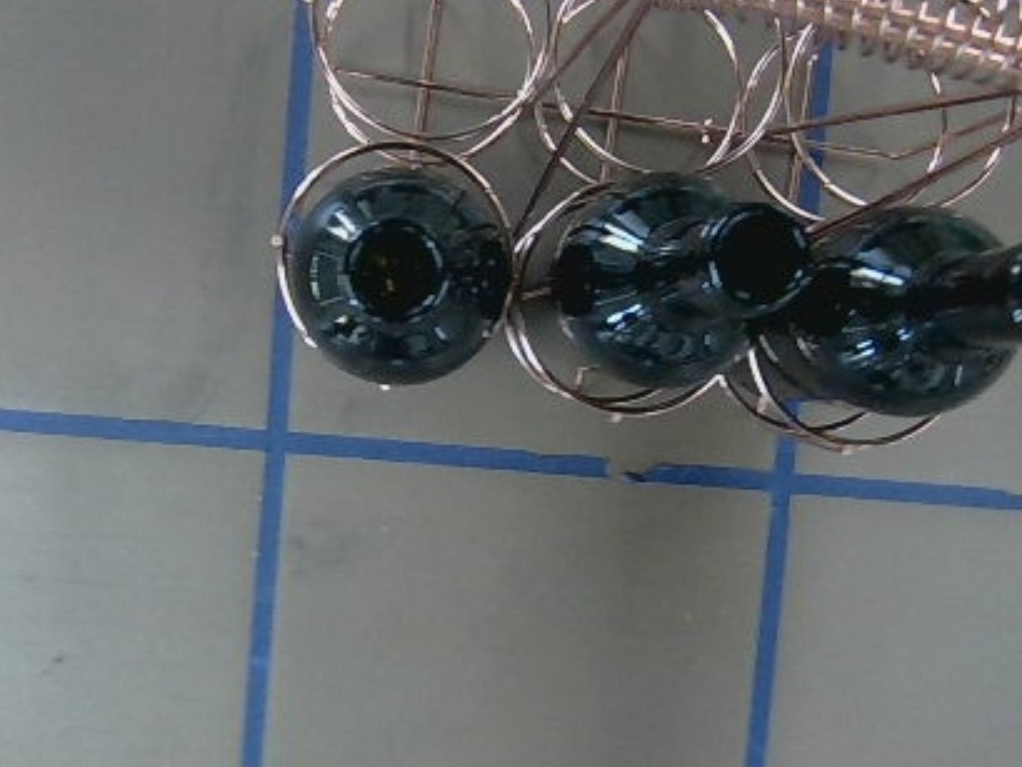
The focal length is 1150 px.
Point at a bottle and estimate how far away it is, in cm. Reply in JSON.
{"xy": [670, 266], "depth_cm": 33.3}
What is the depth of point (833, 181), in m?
0.533
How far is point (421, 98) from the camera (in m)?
0.521
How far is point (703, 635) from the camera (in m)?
0.545
